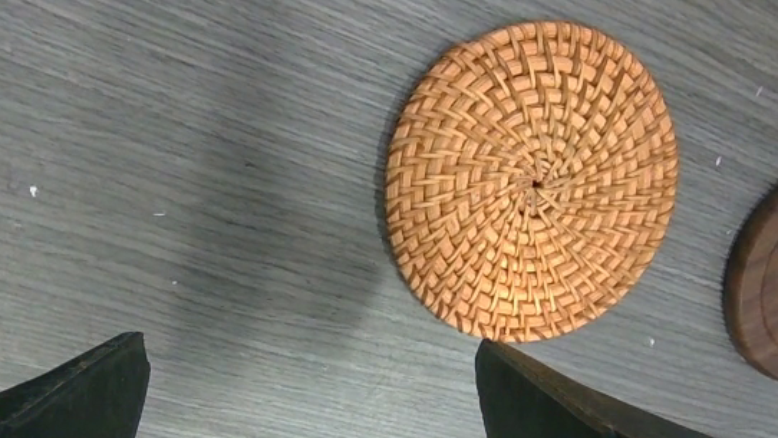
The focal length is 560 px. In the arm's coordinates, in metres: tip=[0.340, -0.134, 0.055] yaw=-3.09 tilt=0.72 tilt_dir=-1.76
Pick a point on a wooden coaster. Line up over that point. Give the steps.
Wooden coaster: at (751, 280)
Where the gripper would land: (287, 313)
Error right in the image ≈ 0.175 m
Error up in the image ≈ 0.008 m
Image right, in the arm's axes = (cos(yaw), sin(yaw)) = (cos(-3.09), sin(-3.09)) = (-0.999, -0.052)
Image up, in the arm's axes = (-sin(yaw), cos(yaw)) = (0.052, -0.999)
Move = error right * image right + error up * image up = 0.175 * (-0.999, -0.052) + 0.008 * (0.052, -0.999) = (-0.174, -0.017) m
Goal = tip + move = (0.340, -0.134) + (-0.174, -0.017) = (0.166, -0.151) m
Distance to move = sqrt((-0.174)^2 + (-0.017)^2) = 0.175 m
Lined up before the move (within 0.02 m)? 0.175 >= 0.02, so no
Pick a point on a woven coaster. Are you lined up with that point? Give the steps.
Woven coaster: at (534, 160)
Where the gripper would land: (287, 313)
Error right in the image ≈ 0.081 m
Error up in the image ≈ 0.050 m
Image right, in the arm's axes = (cos(yaw), sin(yaw)) = (cos(-3.09), sin(-3.09)) = (-0.999, -0.052)
Image up, in the arm's axes = (-sin(yaw), cos(yaw)) = (0.052, -0.999)
Move = error right * image right + error up * image up = 0.081 * (-0.999, -0.052) + 0.050 * (0.052, -0.999) = (-0.078, -0.054) m
Goal = tip + move = (0.340, -0.134) + (-0.078, -0.054) = (0.262, -0.188) m
Distance to move = sqrt((-0.078)^2 + (-0.054)^2) = 0.095 m
Lined up (within 0.02 m)? 0.095 >= 0.02, so no
